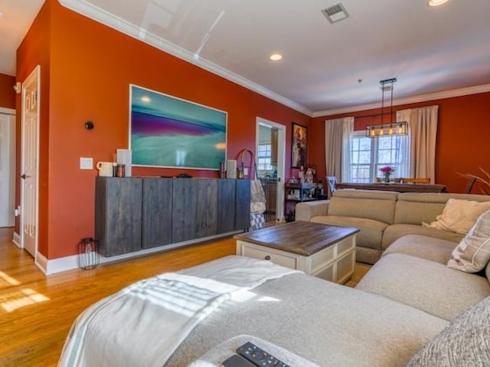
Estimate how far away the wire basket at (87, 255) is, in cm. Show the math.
Opposite edges: (88, 237), (88, 269)
True size ≈ 35.8 cm
Size in pixels = 269 - 237 = 32 px
Focal length ≈ 260 px
Depth = focal length * true size / size in pixels = 260 * 35.8 / 32 = 290.9 cm
